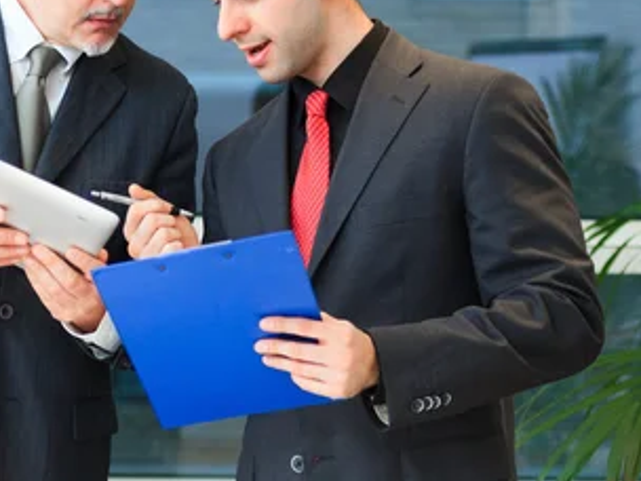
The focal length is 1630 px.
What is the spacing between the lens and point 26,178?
7.19ft

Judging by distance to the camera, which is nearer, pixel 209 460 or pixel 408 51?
pixel 408 51

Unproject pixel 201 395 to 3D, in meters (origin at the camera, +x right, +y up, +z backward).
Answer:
(-0.16, -0.21, -2.22)

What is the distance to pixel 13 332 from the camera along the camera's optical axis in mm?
2477

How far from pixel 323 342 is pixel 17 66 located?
781 mm

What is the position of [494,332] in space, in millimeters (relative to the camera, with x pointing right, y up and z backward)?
(235, -124, -2203)

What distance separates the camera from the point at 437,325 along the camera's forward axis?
7.23 feet

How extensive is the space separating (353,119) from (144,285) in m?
0.48

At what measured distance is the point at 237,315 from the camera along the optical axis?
2.09 m

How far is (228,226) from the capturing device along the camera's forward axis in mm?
2479

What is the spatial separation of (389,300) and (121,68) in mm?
623

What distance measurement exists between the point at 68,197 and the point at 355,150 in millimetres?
424

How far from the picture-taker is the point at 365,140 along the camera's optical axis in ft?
7.76

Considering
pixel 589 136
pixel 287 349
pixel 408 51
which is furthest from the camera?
pixel 589 136

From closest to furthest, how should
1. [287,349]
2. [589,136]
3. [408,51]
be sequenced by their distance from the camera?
1. [287,349]
2. [408,51]
3. [589,136]

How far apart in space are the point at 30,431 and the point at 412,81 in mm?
782

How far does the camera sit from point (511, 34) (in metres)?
4.29

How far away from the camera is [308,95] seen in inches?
97.4

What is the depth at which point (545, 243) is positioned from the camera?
2.28m

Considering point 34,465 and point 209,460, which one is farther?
point 209,460

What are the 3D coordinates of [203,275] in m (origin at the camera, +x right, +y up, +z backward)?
(-0.15, -0.04, -2.03)

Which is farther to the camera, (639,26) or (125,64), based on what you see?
(639,26)

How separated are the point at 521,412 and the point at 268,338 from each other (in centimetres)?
216
